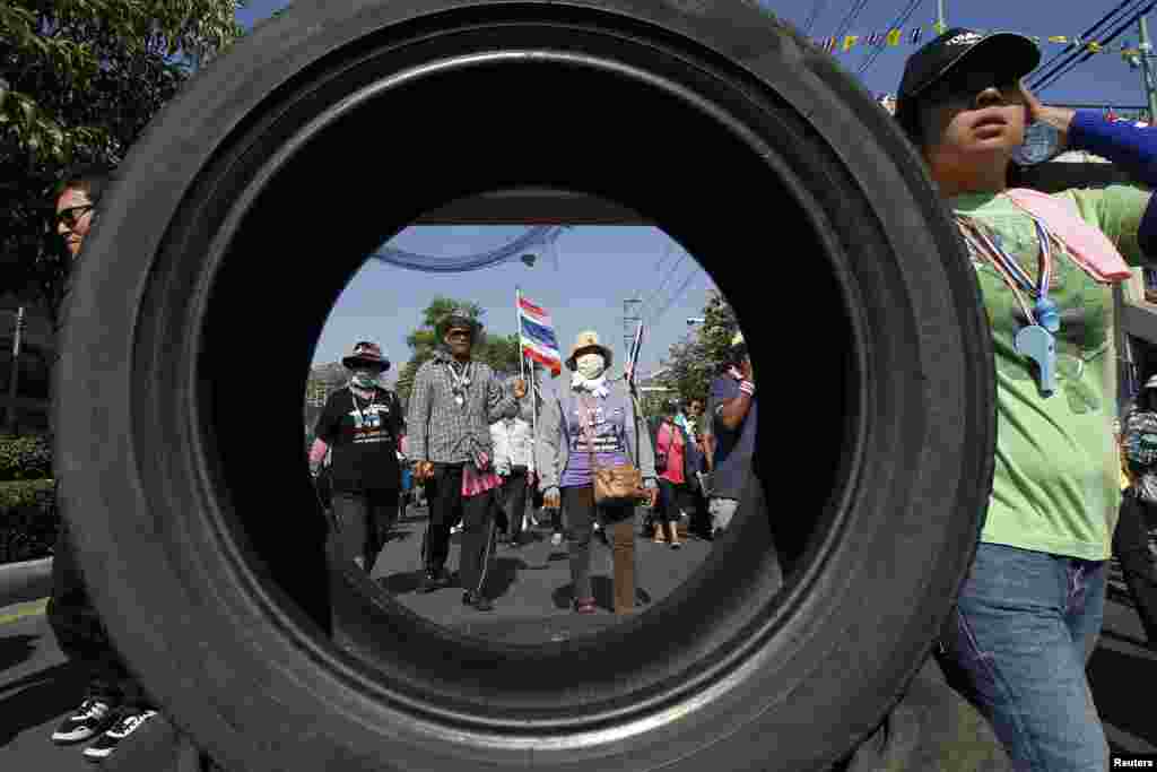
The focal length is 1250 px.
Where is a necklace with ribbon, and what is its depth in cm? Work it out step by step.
Location: (1024, 285)
Edge pixels: (968, 218), (1054, 391)
Size in the image = √((1054 - 968)² + (391 - 218)²) = 193 px
Actual size ≈ 40.3 cm
Depth = focal length · actual size / size in the image = 1250 · 40.3 / 193 = 261.0 cm
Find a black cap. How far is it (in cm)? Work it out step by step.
Location: (955, 57)
Edge pixels: (897, 94), (1027, 38)
Size in the image = √((1027 - 897)² + (94 - 38)²) = 142 px
Actual size ≈ 29.7 cm
Depth = focal length · actual size / size in the image = 1250 · 29.7 / 142 = 261.4 cm
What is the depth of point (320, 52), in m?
2.12
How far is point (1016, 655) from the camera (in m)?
2.53
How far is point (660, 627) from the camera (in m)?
2.47
